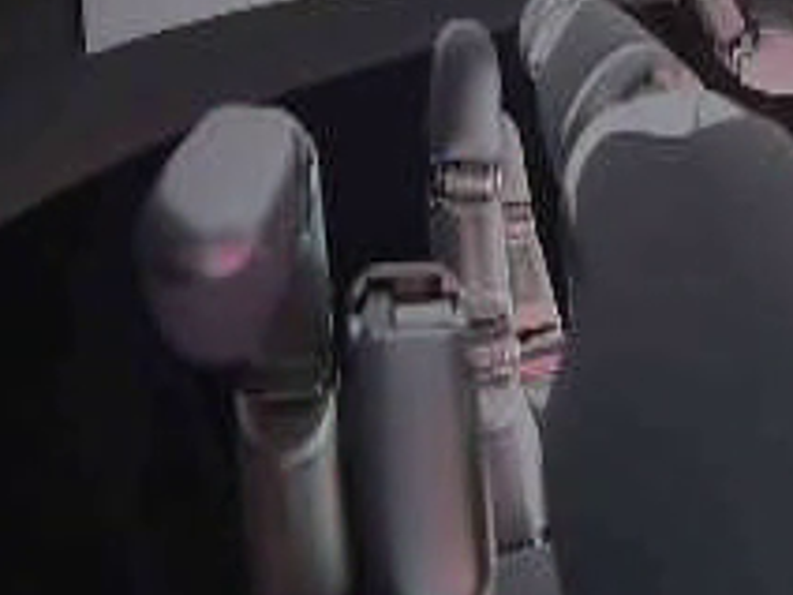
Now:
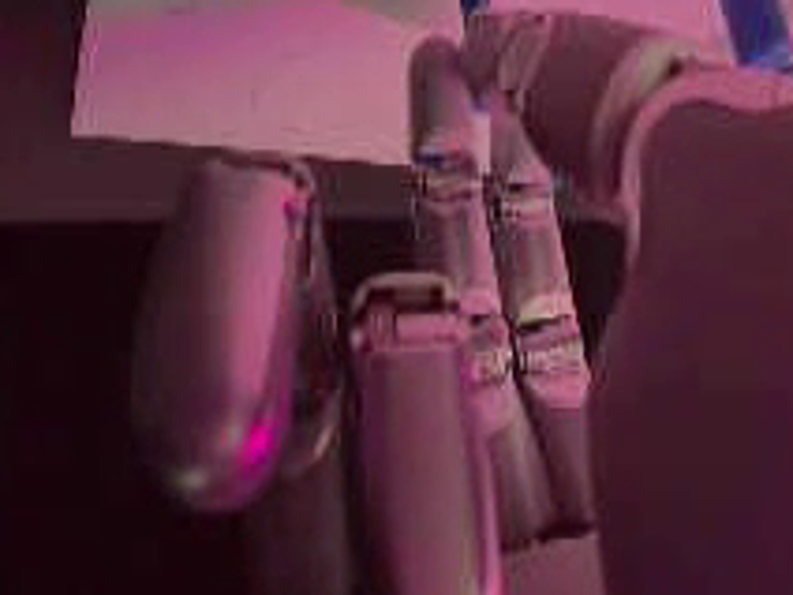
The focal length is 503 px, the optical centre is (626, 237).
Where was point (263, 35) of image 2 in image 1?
out of view
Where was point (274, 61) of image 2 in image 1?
out of view
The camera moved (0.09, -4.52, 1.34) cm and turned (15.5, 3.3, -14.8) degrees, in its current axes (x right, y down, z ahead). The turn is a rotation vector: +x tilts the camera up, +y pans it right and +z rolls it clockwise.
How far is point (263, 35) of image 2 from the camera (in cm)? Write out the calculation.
Match in image 1: out of view, so can't triangulate
Estimated depth ≈ 12.0 cm
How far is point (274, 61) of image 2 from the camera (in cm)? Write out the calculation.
Match in image 1: out of view, so can't triangulate
Estimated depth ≈ 13.3 cm
